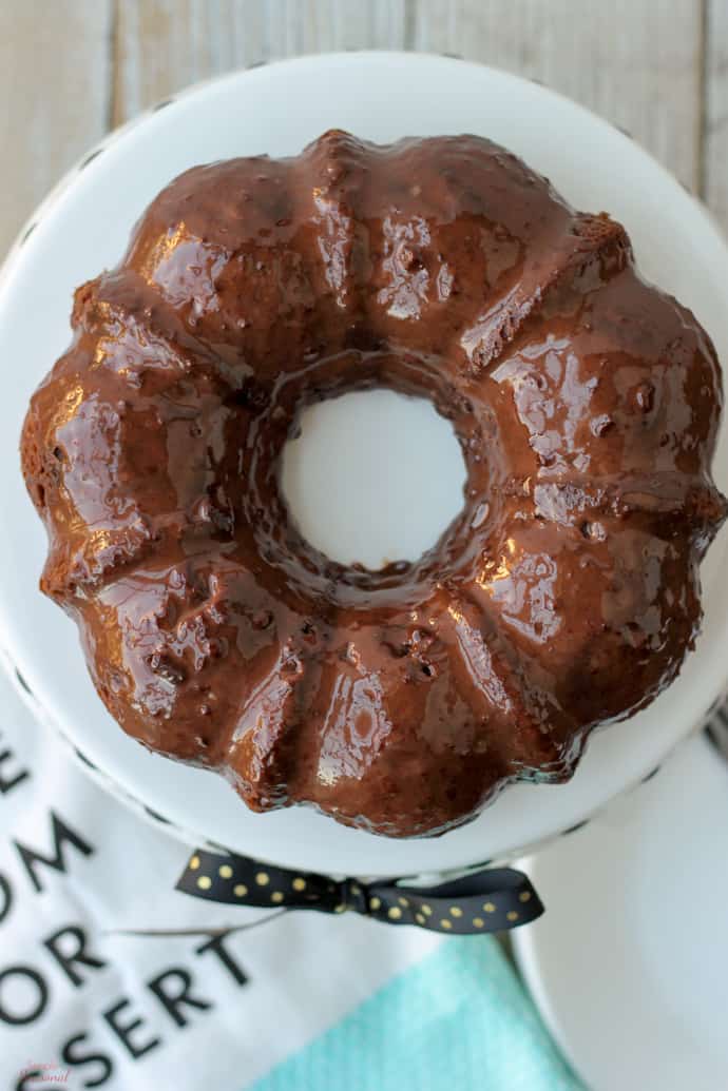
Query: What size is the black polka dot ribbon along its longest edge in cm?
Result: 13.0
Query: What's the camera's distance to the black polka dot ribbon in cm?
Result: 59.2
